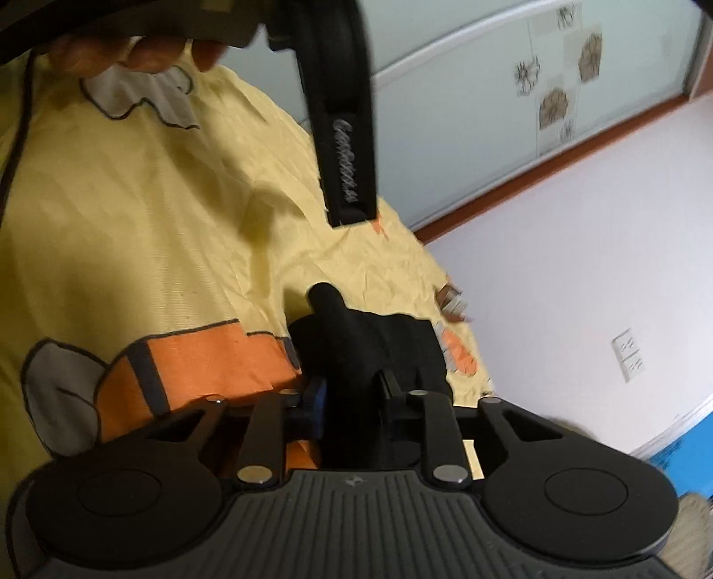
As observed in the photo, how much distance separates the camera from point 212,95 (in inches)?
7.96

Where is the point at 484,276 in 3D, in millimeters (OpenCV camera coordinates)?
(507, -96, 1231)

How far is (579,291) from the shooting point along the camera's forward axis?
104.6cm

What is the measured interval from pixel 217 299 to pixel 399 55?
67.4 centimetres

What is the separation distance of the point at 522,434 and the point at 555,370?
120.5cm

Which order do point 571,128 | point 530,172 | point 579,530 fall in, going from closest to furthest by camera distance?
point 579,530, point 571,128, point 530,172

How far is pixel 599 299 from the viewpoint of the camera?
1003mm

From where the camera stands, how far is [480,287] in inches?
48.49

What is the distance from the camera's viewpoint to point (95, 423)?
0.225ft

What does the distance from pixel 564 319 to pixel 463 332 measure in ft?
2.09

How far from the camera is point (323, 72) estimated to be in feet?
0.27

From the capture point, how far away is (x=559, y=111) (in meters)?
0.85

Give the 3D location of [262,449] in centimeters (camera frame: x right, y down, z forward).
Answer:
(-2.0, 3.2, 6.5)

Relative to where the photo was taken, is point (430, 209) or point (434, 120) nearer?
point (434, 120)

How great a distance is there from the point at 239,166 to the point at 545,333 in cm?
119.9

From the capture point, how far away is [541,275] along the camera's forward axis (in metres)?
1.13

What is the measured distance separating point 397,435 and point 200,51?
176mm

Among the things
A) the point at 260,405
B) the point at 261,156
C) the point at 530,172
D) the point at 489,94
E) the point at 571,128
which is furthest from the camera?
the point at 530,172

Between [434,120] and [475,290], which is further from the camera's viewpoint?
[475,290]

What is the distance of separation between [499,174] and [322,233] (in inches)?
45.76

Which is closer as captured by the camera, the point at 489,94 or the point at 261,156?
the point at 261,156

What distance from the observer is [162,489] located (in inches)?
1.83

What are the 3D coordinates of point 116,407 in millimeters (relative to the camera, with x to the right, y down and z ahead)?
(-68, 31, 75)
